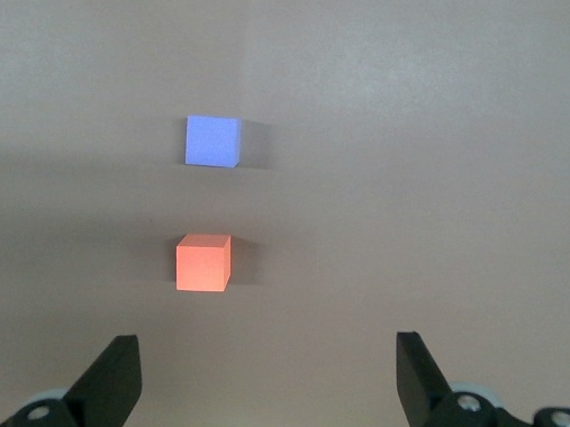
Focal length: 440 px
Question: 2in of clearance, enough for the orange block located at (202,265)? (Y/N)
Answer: N

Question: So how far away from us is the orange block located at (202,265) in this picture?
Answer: Somewhere near 22.1in.

